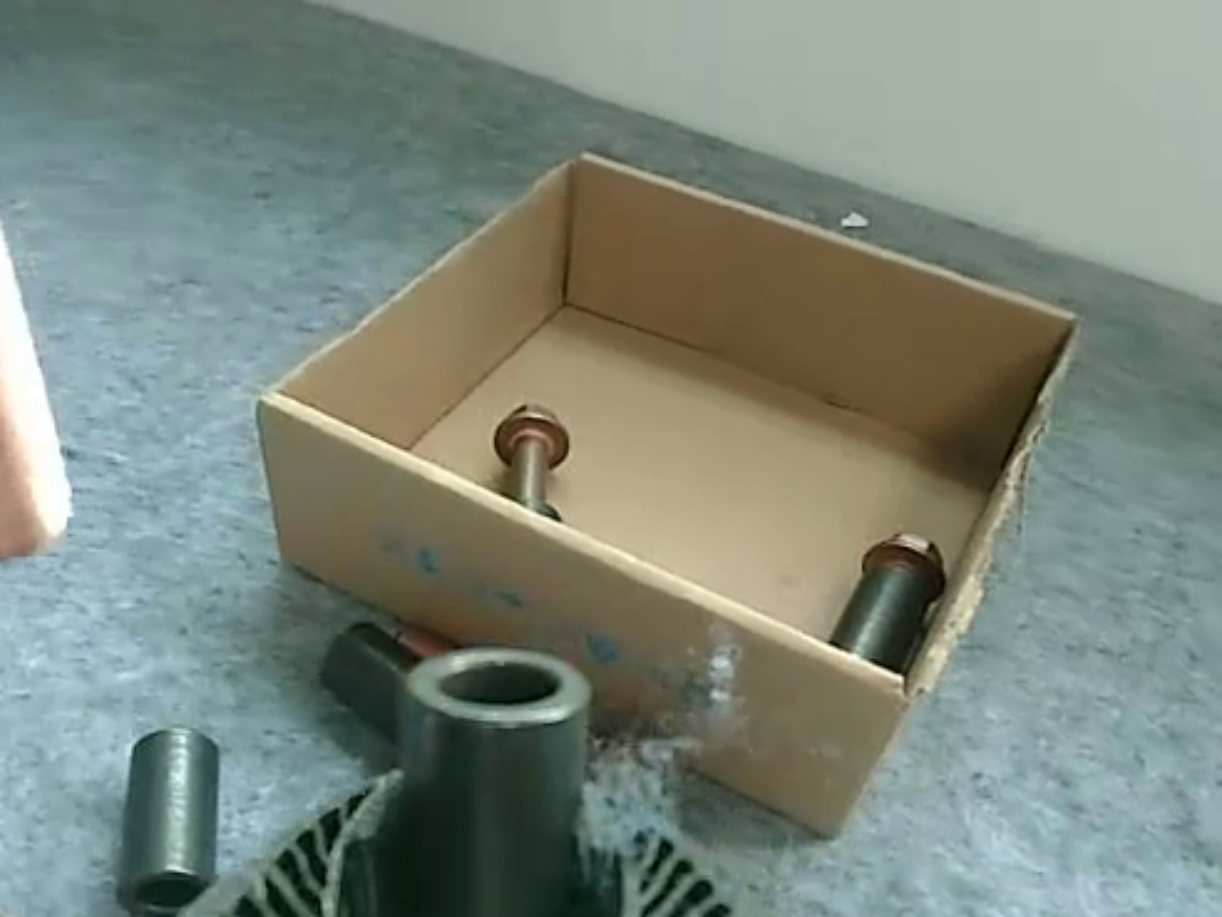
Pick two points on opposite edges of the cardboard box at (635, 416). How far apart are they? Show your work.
Real span ≈ 16.1 cm
Endpoints: (397, 296), (980, 591)
Span in the image = √((980 − 397)² + (591 − 296)²) = 653 px
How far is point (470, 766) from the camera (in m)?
0.10
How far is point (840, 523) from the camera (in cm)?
31.4
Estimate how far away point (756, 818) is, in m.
0.25
